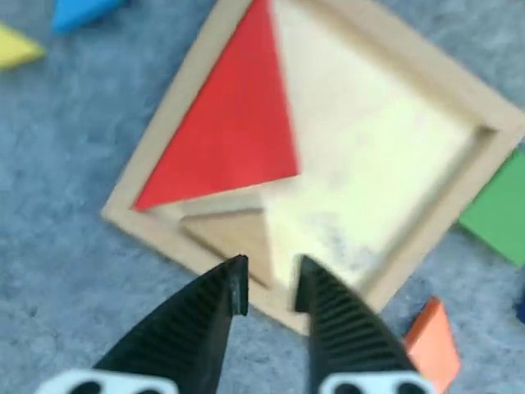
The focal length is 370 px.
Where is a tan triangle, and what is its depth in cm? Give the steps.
Location: (232, 233)
Edges: (224, 256), (254, 210)
Size in pixels = √((254 − 224)² + (256 − 210)²) = 55 px
Actual size ≈ 2.4 cm
Depth = focal length × actual size / size in pixels = 370 × 2.4 / 55 = 16.1 cm
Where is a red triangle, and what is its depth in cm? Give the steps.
Location: (232, 143)
Edges: (195, 100), (295, 159)
Size in pixels = √((295 − 195)² + (159 − 100)²) = 116 px
Actual size ≈ 4.3 cm
Depth = focal length × actual size / size in pixels = 370 × 4.3 / 116 = 13.7 cm
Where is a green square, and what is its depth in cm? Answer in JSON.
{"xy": [495, 217], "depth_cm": 14.7}
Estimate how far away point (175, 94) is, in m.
0.135
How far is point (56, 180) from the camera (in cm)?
15.3
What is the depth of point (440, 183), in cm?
14.8
